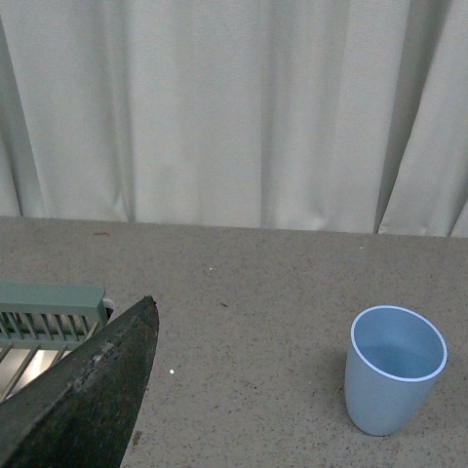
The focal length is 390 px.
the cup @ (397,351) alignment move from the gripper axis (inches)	right: 3.9; down: 8.2
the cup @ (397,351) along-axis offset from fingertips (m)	0.186
